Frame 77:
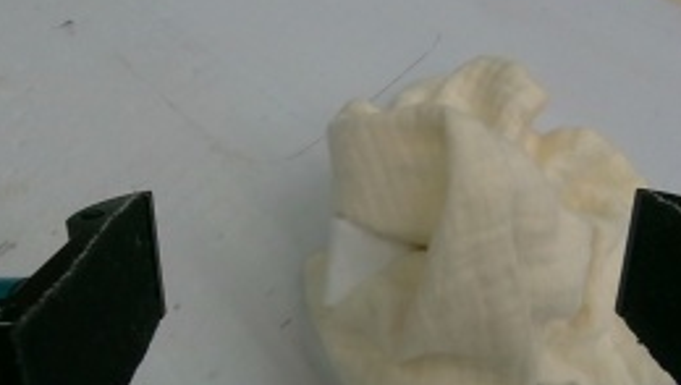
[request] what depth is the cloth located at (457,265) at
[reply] 15.8 cm
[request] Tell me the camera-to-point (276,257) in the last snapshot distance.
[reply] 23.5 cm
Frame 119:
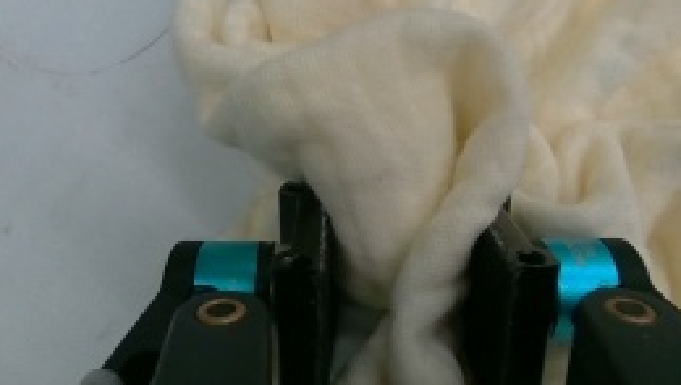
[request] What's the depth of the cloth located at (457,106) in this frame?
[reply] 9.5 cm
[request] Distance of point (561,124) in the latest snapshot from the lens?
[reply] 11.0 cm
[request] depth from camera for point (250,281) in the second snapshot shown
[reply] 7.9 cm
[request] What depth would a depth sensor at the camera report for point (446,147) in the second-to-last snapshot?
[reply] 16.7 cm
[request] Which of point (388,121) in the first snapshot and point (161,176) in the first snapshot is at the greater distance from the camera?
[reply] point (161,176) in the first snapshot
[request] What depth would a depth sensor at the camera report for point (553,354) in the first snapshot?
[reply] 21.2 cm
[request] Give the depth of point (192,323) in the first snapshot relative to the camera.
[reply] 22.0 cm
